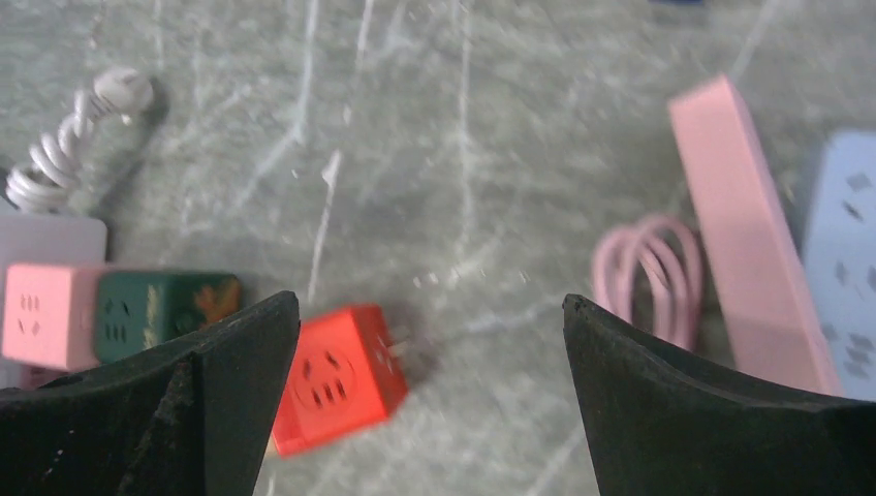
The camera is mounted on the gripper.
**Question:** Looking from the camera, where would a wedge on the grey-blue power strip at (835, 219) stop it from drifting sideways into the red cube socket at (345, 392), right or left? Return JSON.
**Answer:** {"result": "left"}

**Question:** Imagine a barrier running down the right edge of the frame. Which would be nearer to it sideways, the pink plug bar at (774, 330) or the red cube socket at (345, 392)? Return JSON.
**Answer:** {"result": "the pink plug bar"}

